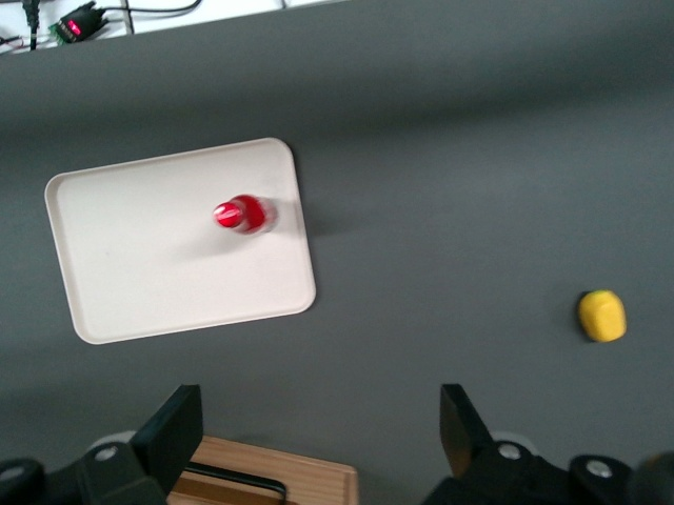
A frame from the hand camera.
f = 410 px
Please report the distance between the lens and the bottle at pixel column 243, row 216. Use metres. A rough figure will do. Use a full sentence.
The distance between the lens and the bottle at pixel column 243, row 216 is 0.46 metres.
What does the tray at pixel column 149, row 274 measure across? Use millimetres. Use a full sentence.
Width-wise, the tray at pixel column 149, row 274 comes in at 265 millimetres.
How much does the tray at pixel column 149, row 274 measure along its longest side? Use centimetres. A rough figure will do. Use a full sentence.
The actual length of the tray at pixel column 149, row 274 is close to 38 centimetres.
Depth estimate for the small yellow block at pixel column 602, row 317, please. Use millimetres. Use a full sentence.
The small yellow block at pixel column 602, row 317 is at a depth of 588 millimetres.
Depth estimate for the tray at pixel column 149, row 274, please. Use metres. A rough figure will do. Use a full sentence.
The z-distance from the camera to the tray at pixel column 149, row 274 is 0.62 metres.
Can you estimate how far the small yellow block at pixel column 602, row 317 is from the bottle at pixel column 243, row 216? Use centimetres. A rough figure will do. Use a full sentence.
A straight line from the bottle at pixel column 243, row 216 to the small yellow block at pixel column 602, row 317 would be 53 centimetres long.
